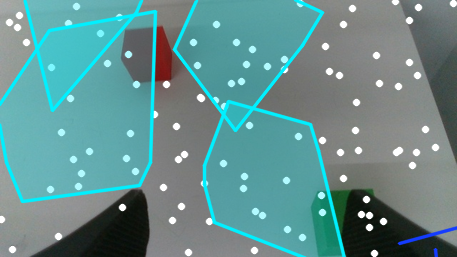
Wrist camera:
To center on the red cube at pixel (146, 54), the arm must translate left.
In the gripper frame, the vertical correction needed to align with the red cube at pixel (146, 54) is 1.7 cm up.
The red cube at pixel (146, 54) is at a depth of 40.3 cm.
